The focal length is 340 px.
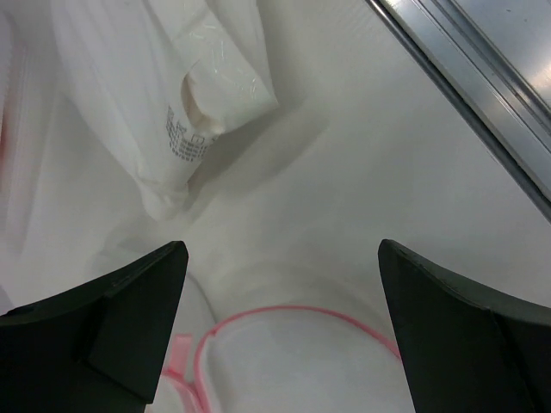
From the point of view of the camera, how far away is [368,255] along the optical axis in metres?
0.189

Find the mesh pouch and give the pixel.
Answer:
[293,308]

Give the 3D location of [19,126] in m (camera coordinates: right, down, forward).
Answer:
(-0.290, -0.089, 0.370)

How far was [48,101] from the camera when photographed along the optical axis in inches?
12.67

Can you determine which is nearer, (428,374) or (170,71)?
(428,374)

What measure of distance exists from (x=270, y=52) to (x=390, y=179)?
0.311 ft

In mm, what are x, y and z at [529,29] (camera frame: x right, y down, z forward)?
(93, -67, 125)

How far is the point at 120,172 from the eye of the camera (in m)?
0.293

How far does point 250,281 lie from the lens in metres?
0.246

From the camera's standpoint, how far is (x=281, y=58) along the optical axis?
0.182m

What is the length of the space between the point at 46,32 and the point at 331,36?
26.9cm

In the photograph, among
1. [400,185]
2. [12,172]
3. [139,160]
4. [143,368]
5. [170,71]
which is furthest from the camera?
[12,172]

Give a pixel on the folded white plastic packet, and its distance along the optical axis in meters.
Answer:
[172, 95], 0.143 meters

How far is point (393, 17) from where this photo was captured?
0.488 feet

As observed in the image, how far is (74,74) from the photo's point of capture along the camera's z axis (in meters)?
0.215

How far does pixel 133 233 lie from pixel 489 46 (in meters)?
0.295

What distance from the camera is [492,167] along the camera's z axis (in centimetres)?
14.5

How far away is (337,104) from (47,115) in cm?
30.6

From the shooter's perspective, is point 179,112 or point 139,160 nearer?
point 179,112
